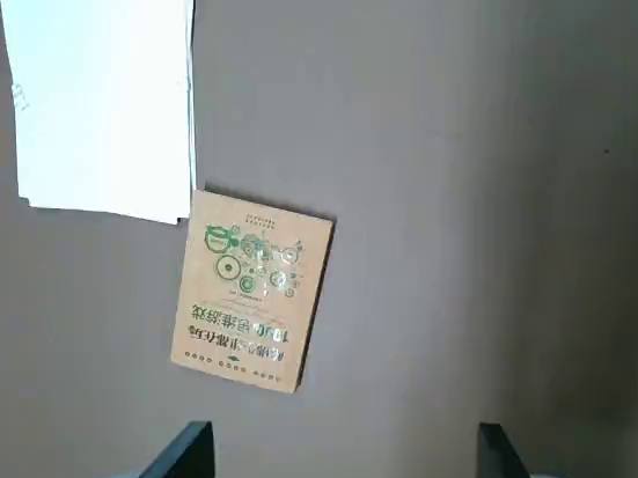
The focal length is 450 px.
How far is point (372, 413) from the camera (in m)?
0.602
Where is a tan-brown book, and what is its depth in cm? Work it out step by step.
Position in the image: (253, 266)
Edge pixels: (226, 378), (264, 206)
Size in pixels = √((264 − 226)² + (378 − 206)²) = 176 px
Real size ≈ 23.0 cm
Depth = focal length × real size / size in pixels = 450 × 23.0 / 176 = 58.8 cm
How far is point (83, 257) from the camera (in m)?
0.582
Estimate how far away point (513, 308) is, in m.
0.556
